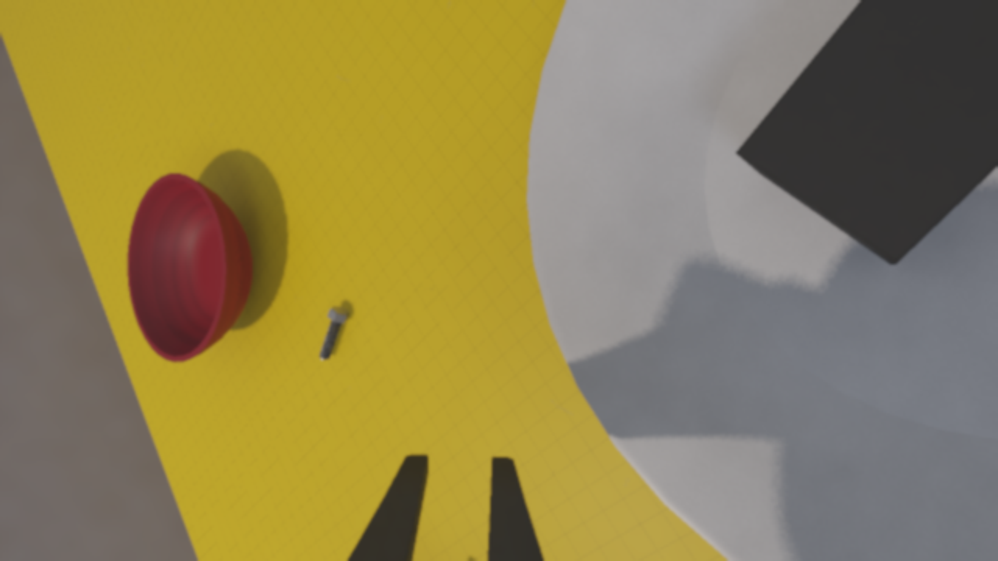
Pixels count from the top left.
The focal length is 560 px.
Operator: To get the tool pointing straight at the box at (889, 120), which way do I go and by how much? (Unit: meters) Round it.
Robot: The offset is 0.08m right and 0.09m up.
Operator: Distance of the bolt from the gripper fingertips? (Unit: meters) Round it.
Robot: About 0.12m from the bolt.
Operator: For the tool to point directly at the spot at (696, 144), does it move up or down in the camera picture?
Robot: Should be up.
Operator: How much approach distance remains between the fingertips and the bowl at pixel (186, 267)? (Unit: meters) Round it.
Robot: Around 0.17m to go.
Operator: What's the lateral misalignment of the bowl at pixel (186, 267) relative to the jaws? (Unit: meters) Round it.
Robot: 0.16m left, roughly.
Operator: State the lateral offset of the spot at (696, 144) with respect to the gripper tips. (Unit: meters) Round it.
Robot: 0.07m right or so.
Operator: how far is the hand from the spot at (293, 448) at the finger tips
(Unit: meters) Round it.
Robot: The fingertips are 0.15m from the spot at (293, 448).
